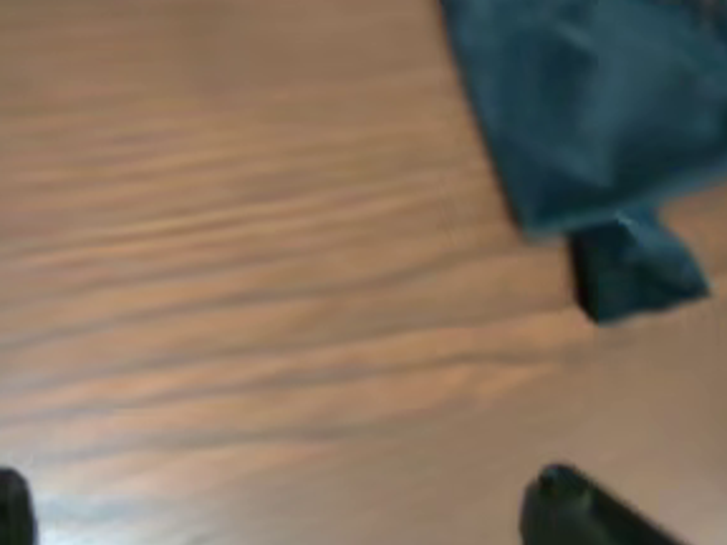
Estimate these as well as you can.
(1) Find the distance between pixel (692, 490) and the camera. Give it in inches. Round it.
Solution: About 15 in from the camera.
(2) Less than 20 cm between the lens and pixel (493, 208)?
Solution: No
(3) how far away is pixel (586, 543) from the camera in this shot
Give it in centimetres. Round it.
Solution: Pixel (586, 543) sits about 8 cm away.
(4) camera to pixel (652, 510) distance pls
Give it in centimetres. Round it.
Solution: The depth is 37 cm.
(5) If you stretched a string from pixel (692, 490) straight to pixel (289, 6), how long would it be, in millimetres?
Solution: I get 274 mm.
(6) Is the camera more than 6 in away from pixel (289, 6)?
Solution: Yes
